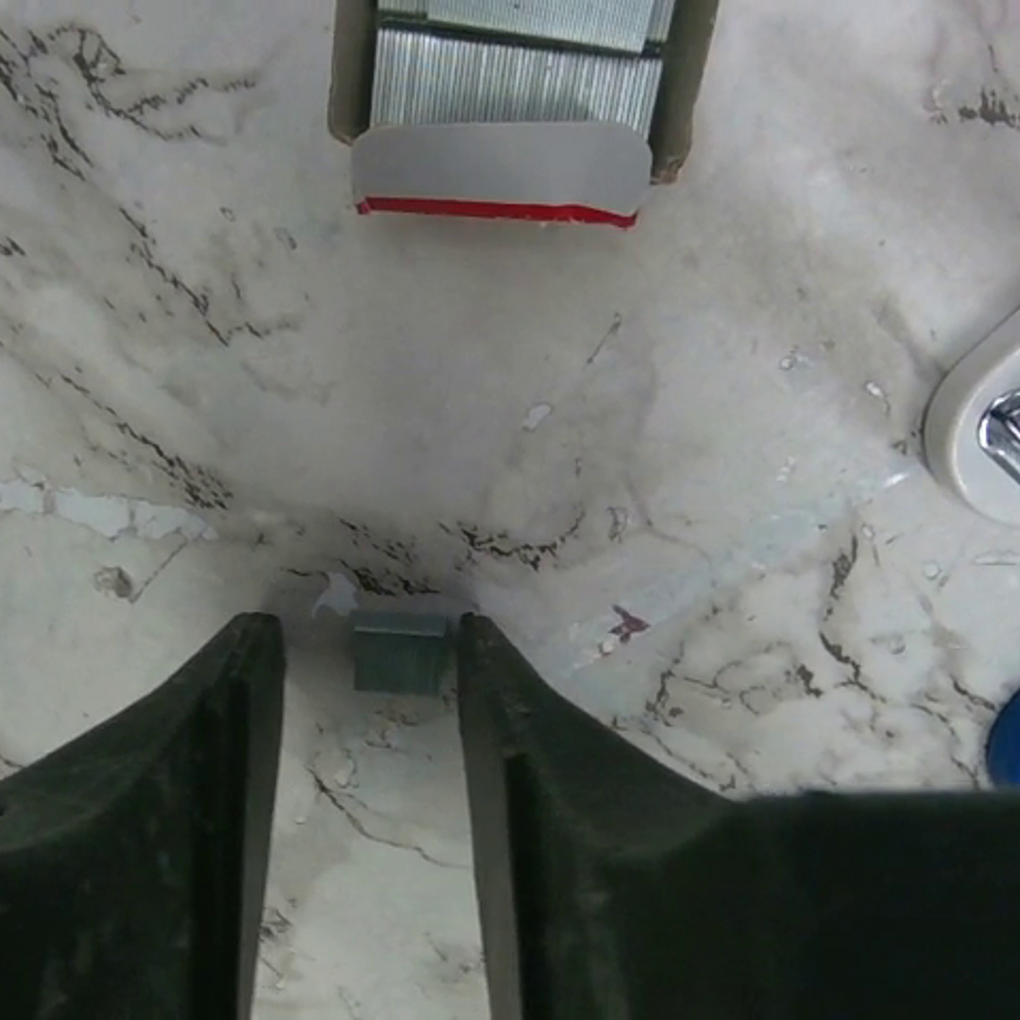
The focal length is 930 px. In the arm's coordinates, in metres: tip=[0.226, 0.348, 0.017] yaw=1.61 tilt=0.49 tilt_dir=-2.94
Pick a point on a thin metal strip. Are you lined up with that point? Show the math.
Thin metal strip: pixel (453, 79)
Going straight down, the gripper lands at: (368, 629)
Gap right in the picture ≈ 0.014 m
Gap up in the picture ≈ 0.081 m
Picture right, in the arm's axes = (cos(yaw), sin(yaw)) = (cos(1.61), sin(1.61)) = (-0.039, 0.999)
Picture up, in the arm's axes = (-sin(yaw), cos(yaw)) = (-0.999, -0.039)
Move = gap right × picture right + gap up × picture up = 0.014 × (-0.039, 0.999) + 0.081 × (-0.999, -0.039) = (-0.081, 0.011) m
New position = tip + move = (0.226, 0.348) + (-0.081, 0.011) = (0.145, 0.359) m
Length of the move = √((-0.081)² + 0.011²) = 0.082 m
Lined up (within 0.02 m)? 0.082 ≥ 0.02, so no
